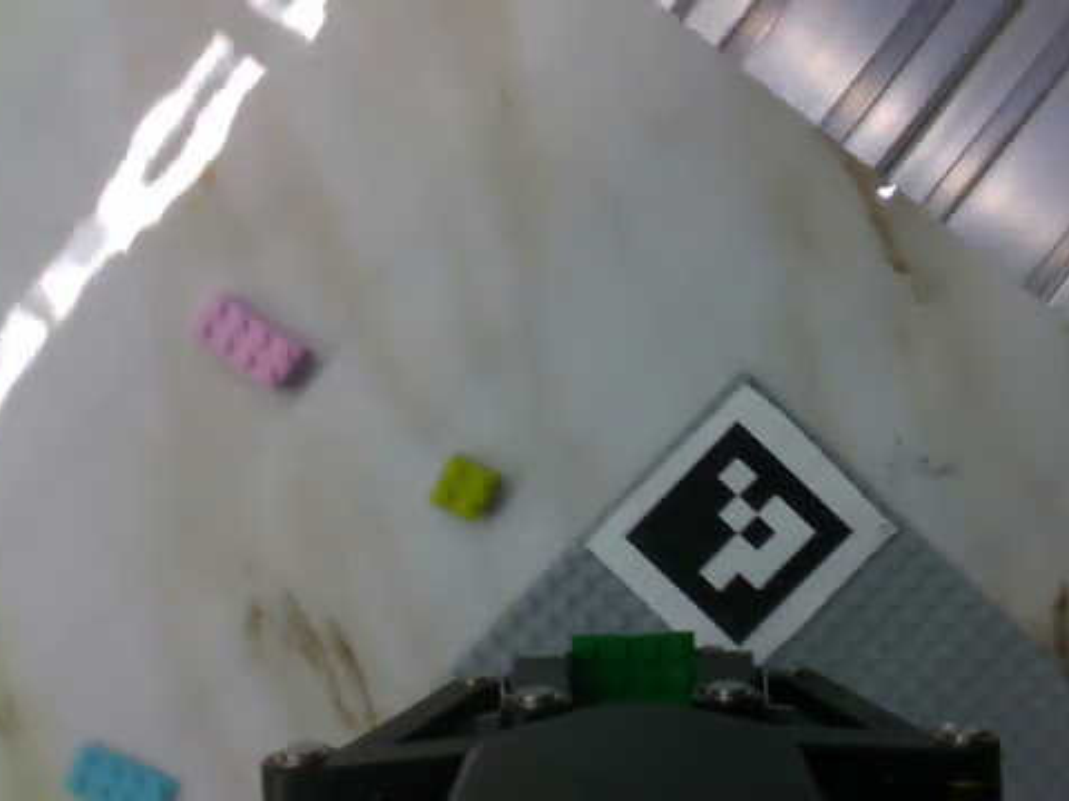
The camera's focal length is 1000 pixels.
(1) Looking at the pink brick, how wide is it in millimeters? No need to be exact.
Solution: ~17 mm
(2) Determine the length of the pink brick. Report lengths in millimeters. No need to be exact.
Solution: ~32 mm
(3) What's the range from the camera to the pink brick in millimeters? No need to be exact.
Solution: ~302 mm
